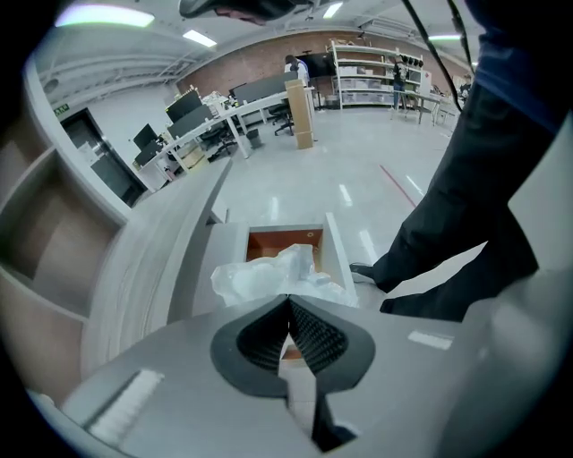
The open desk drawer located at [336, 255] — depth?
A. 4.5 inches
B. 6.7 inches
B
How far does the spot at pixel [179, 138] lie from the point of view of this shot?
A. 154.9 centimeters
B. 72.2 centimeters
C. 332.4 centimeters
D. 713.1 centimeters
A
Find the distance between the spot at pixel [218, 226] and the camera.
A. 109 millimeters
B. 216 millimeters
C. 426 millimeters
B
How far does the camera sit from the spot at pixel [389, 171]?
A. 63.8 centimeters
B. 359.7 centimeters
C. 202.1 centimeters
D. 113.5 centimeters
D
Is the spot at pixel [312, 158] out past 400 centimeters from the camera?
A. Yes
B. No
B
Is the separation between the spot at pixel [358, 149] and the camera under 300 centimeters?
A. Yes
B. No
A
